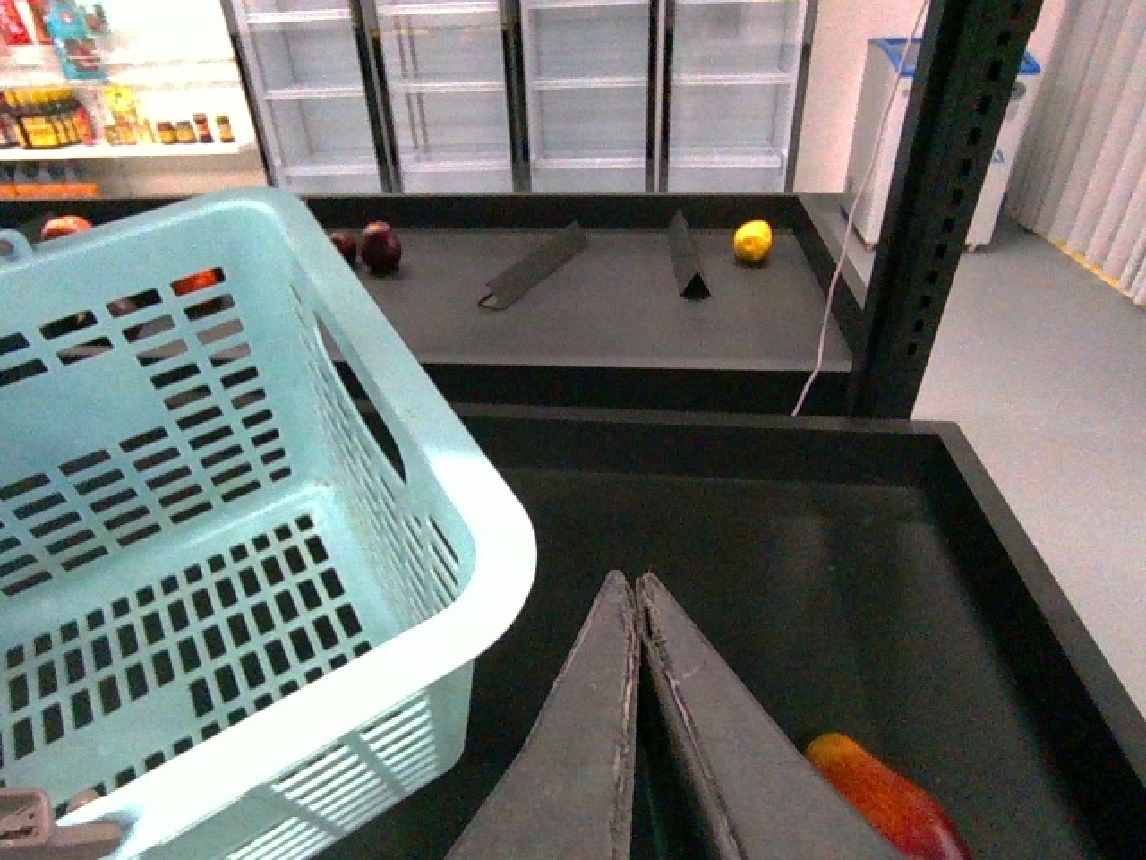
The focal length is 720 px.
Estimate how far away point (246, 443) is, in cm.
42.1
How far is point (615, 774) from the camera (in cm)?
6.4
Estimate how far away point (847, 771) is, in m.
0.47
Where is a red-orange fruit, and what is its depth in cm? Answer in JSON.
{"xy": [887, 796], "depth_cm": 44.8}
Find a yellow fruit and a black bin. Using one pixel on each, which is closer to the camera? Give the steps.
Yellow fruit: pixel (752, 239), depth ≈ 131.3 cm
Black bin: pixel (1003, 520), depth ≈ 61.8 cm
Depths: 61.8 < 131.3
Closer: black bin
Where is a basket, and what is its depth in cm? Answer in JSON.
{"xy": [271, 540], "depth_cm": 43.9}
